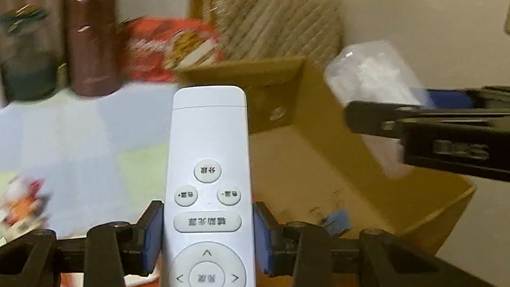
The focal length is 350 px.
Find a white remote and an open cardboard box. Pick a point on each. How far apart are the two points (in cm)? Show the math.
White remote: pixel (209, 196), depth ≈ 14.5 cm
Open cardboard box: pixel (336, 164), depth ≈ 49.9 cm
Gap in the image plane ≈ 19.2 cm
Depth gap = 49.9 − 14.5 = 35.4 cm
Total distance = √(gap in the image plane² + depth gap²) = √(19.2² + 35.4²) = 40.3 cm
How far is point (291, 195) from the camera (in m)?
0.456
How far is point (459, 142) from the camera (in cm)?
11.2
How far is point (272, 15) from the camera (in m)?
0.817
